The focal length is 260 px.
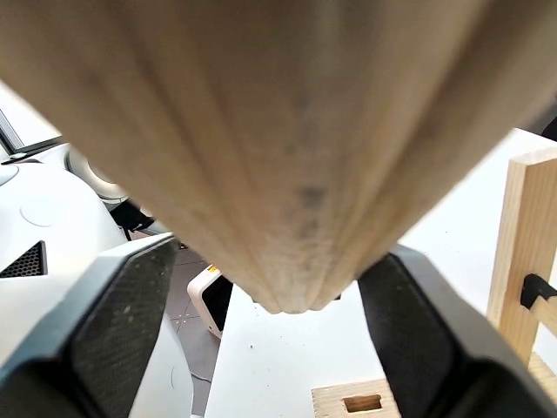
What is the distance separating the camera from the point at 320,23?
34 mm

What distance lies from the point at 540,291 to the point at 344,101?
0.236 m

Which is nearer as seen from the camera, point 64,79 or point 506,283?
point 64,79

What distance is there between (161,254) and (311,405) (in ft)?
0.990

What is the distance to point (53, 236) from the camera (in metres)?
0.174

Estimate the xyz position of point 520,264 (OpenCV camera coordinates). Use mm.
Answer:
(173, 28, 184)

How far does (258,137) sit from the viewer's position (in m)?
0.042

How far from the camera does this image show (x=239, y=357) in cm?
37.3

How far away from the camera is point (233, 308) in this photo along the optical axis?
1.482 feet

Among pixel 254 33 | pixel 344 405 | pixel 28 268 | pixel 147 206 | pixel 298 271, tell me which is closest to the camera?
pixel 254 33

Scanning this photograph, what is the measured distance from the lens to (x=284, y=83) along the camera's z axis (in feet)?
0.121

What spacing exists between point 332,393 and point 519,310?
189 mm

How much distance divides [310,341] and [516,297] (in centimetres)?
23.9

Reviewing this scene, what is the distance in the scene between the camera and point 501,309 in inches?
7.93

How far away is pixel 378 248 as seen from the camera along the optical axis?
0.072 m

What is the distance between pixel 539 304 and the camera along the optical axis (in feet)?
0.606

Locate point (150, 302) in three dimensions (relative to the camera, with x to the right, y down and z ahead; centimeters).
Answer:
(-3.6, 2.3, 7.8)

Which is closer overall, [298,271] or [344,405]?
[298,271]

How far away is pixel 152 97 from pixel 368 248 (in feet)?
0.195

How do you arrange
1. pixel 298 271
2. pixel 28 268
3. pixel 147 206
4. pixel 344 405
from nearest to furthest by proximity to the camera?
pixel 147 206, pixel 298 271, pixel 28 268, pixel 344 405

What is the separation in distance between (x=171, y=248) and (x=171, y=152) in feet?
0.170

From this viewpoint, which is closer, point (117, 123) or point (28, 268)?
point (117, 123)

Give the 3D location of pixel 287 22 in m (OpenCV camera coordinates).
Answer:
(0.002, -0.025, 0.033)
